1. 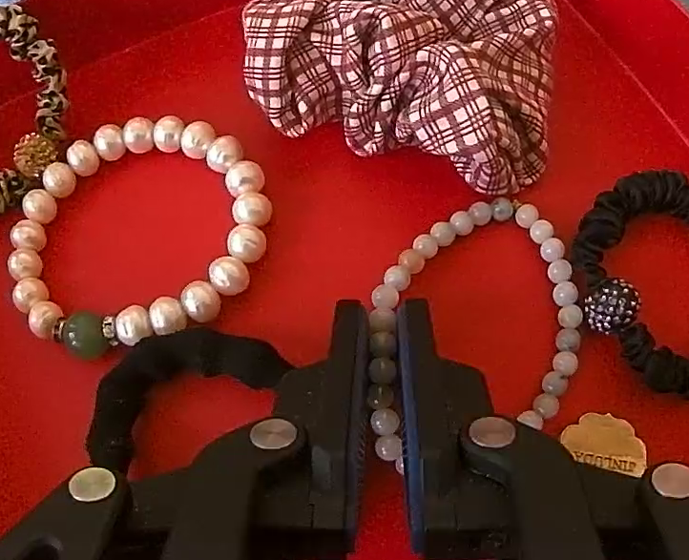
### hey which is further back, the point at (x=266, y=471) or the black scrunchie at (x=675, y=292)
The black scrunchie at (x=675, y=292).

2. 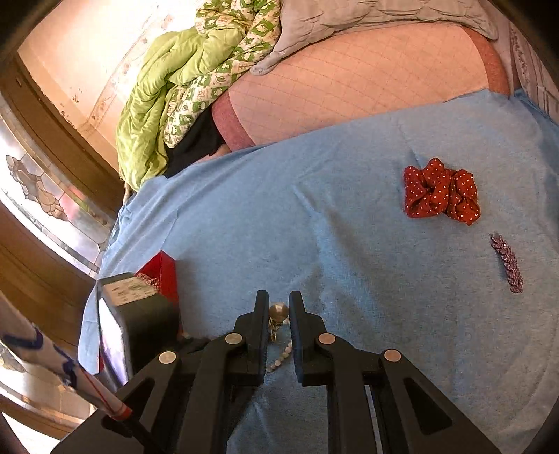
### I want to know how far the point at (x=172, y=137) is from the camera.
It's about 55.2 centimetres away.

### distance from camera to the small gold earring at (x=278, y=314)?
It's 12.4 centimetres away.

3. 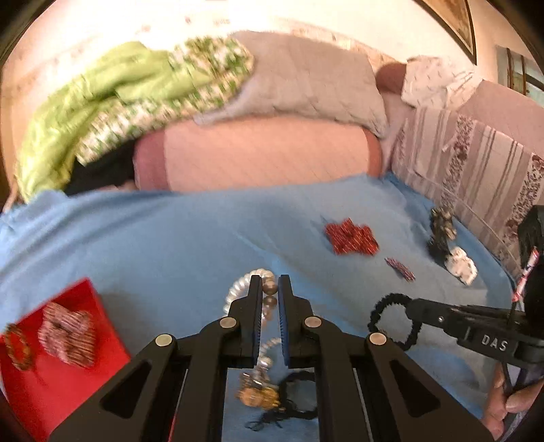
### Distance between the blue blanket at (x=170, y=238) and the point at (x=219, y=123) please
They're about 32.6 centimetres apart.

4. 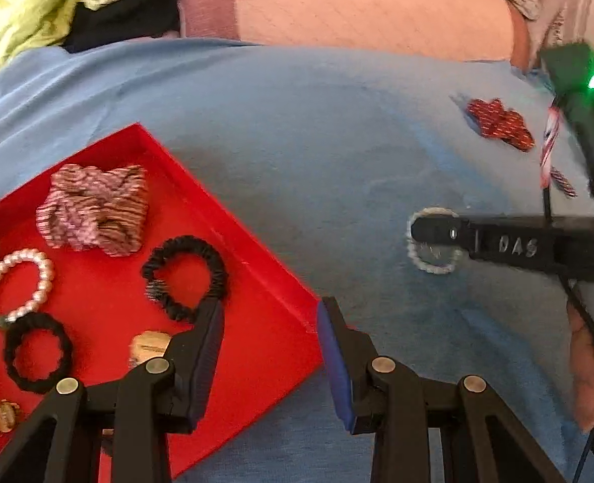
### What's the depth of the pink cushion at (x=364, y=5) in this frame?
It's 43.2 centimetres away.

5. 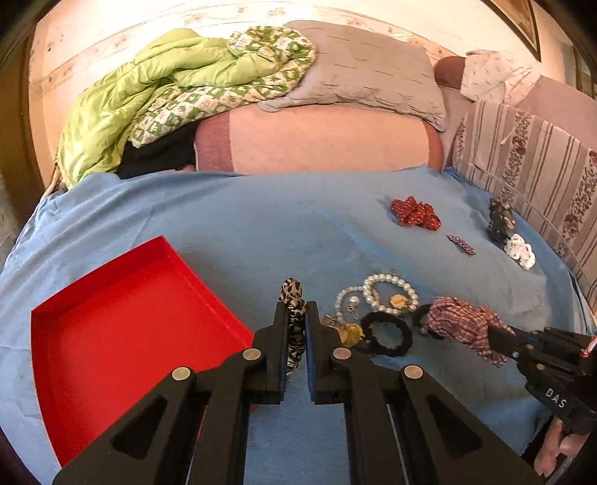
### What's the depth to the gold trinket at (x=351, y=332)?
The depth is 20.5 centimetres.

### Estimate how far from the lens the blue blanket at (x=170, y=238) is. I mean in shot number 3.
About 33.6 centimetres from the camera.

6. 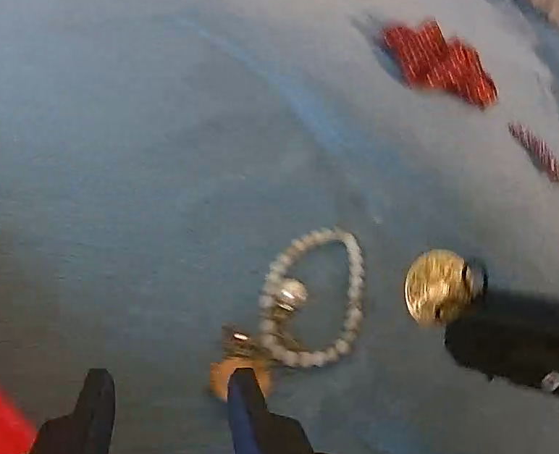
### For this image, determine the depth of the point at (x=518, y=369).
The point at (x=518, y=369) sits about 11.2 centimetres away.

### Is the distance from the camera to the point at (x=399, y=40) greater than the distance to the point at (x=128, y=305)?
Yep

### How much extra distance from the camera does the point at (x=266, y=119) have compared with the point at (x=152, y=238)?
by 6.5 centimetres

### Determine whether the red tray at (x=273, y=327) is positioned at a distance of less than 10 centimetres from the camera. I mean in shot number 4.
Nope

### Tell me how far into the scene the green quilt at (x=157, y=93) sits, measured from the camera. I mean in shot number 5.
45.2 centimetres from the camera.

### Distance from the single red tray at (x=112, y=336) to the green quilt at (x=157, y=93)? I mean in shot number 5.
Around 63.9 centimetres, point to point.

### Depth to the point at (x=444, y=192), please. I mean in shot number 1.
I'd estimate 14.6 centimetres.

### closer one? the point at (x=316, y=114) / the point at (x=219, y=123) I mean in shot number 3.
The point at (x=219, y=123), it seems.

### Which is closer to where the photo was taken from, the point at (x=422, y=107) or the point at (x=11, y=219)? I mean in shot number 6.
That would be the point at (x=11, y=219).

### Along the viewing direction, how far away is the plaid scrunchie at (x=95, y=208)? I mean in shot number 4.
Approximately 16.9 centimetres.

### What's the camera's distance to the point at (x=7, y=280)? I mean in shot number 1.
It's 14.3 centimetres away.

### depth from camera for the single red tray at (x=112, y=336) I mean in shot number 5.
Somewhere near 17.4 centimetres.

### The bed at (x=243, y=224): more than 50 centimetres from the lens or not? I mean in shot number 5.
Nope

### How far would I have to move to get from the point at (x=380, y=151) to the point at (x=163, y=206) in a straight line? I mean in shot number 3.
~74.0 centimetres

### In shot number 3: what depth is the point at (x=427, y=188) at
Roughly 54.9 centimetres.

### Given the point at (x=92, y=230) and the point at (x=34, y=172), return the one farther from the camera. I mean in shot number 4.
the point at (x=34, y=172)

